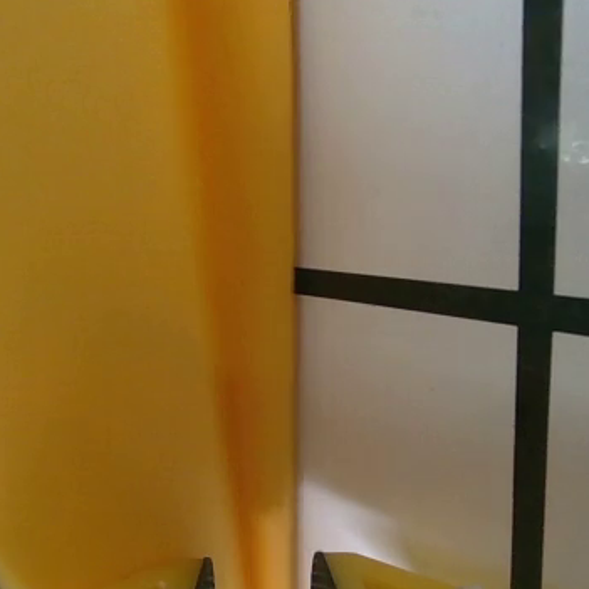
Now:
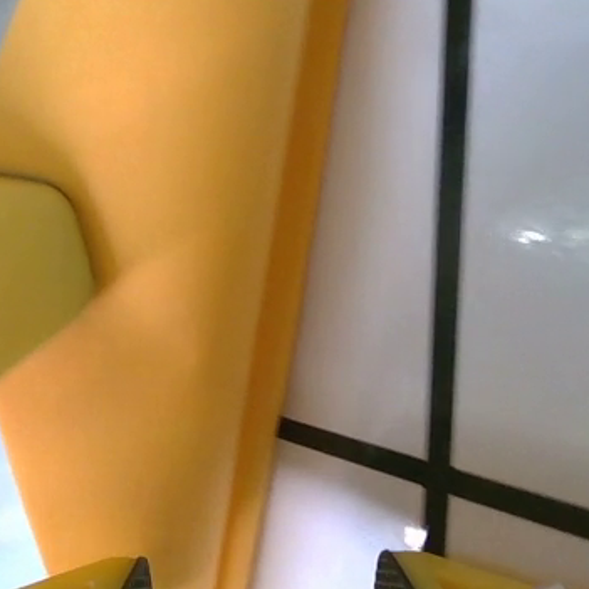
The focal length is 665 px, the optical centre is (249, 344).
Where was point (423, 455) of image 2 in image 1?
[515, 286]
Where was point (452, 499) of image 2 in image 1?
[557, 340]
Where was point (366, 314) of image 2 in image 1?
[435, 117]
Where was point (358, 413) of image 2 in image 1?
[429, 248]
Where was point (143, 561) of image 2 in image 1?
on the gripper
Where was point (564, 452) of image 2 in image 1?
out of view
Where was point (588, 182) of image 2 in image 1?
out of view
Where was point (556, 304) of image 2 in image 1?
out of view
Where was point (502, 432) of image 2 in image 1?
out of view
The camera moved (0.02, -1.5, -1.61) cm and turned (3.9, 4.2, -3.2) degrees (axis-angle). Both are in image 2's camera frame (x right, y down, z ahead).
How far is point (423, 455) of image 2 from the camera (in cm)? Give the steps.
Same point in image 1: (515, 286)
Lens distortion: small
With the camera's turn undone = (515, 286) rotated by (-3.9, -4.2, 3.2) degrees = (461, 345)
Parallax in y = 345 - 455 = -110 px
Pixels from centre = 345 - 344 = 1 px
Depth = (focal length * move down - pixels from centre * move ahead) / parallax = (665 * (-1.5) - 1 * (-1.61)) / (-110) = (-997.5 - (-1.61)) / (-110) = -995.89 / (-110) = 9.1 cm
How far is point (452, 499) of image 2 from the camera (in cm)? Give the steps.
Same point in image 1: (557, 340)
Lens distortion: small
With the camera's turn undone = (557, 340) rotated by (-3.9, -4.2, 3.2) degrees = (499, 400)
Parallax in y = 400 - 499 = -99 px
Pixels from centre = 400 - 344 = 56 px
Depth = (focal length * move down - pixels from centre * move ahead) / parallax = (665 * (-1.5) - 56 * (-1.61)) / (-99) = (-997.5 - (-90.16)) / (-99) = -907.34 / (-99) = 9.2 cm
